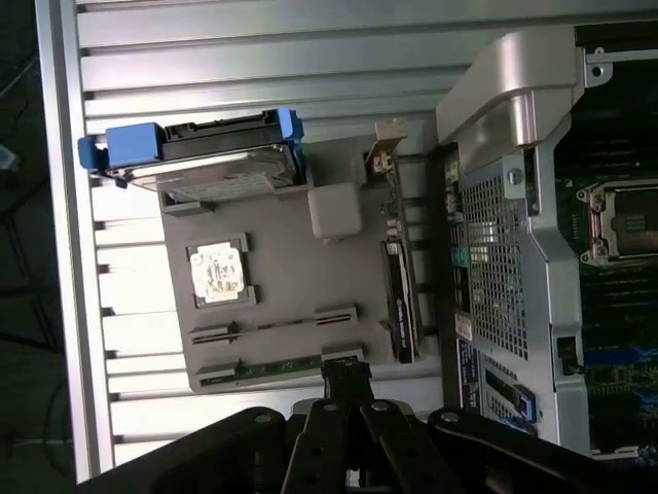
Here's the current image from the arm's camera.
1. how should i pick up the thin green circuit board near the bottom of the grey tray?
hold it gently by its edges and try not to touch the contacts or chips.
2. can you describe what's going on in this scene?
a robot gripper is hanging over a grey tray that holds various computer parts in slots, including a drive in a blue-ended holder and some circuit boards. the tray sits on a ribbed metal surface, and an open computer case with a perforated metal panel is on the right.
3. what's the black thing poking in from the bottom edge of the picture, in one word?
gripper
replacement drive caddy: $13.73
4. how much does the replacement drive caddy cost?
the replacement drive caddy costs $13.73.
5. From the camera, how far is the surface at column 135, row 425?
0.374 m
6. Which has the larger depth value, the surface at column 490, row 263 or the ram near column 272, row 366?
the ram near column 272, row 366
7. In this picture, how far from the camera is the surface at column 284, row 279?
0.363 m
